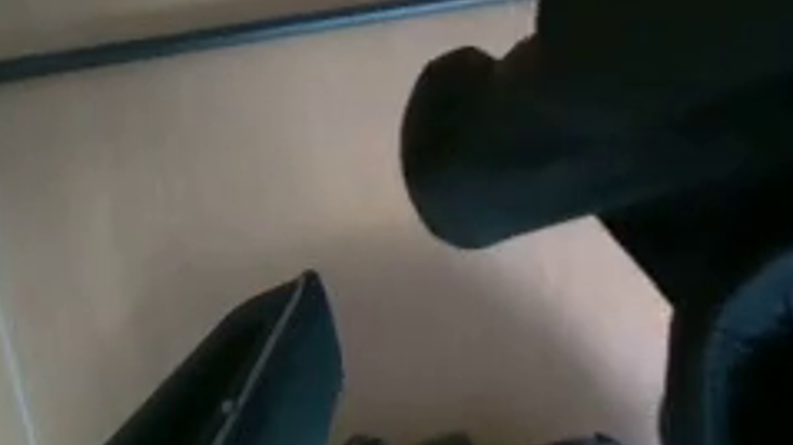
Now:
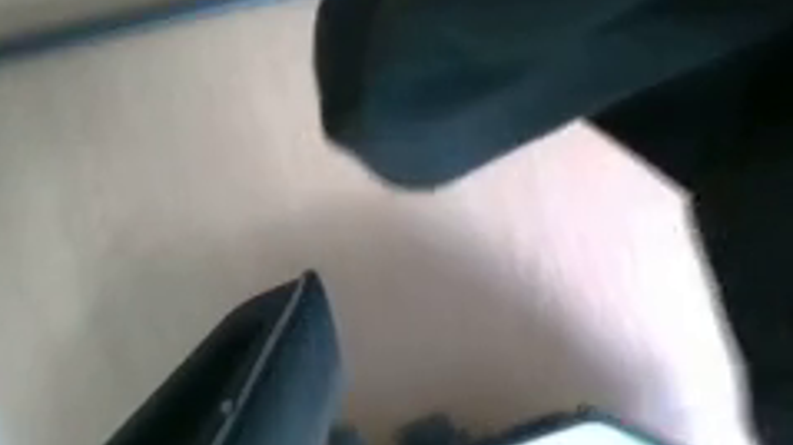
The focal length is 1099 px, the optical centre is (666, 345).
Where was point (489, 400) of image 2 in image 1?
[510, 423]
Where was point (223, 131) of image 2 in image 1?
[276, 149]
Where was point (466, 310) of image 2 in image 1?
[491, 336]
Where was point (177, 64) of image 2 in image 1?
[237, 84]
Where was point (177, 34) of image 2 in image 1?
[240, 56]
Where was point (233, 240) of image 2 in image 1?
[276, 254]
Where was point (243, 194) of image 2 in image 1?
[289, 210]
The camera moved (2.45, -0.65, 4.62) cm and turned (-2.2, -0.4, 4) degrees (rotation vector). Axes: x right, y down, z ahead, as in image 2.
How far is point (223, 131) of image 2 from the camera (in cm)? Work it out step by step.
Same point in image 1: (276, 149)
Lens distortion: small
Corrected for the turn = (276, 149) rotated by (2.2, 0.4, -4) degrees = (268, 133)
Disparity in x = 268 − 223 = 45 px
Pixels from centre = 268 − 666 = -398 px
Depth = (focal length × move right − pixels from centre × move ahead) ÷ disparity = (1099 × 2.45 − (-398) × 4.62) ÷ 45 = (2692.55 − (-1838.76)) ÷ 45 = 4531.31 ÷ 45 = 100.7 cm
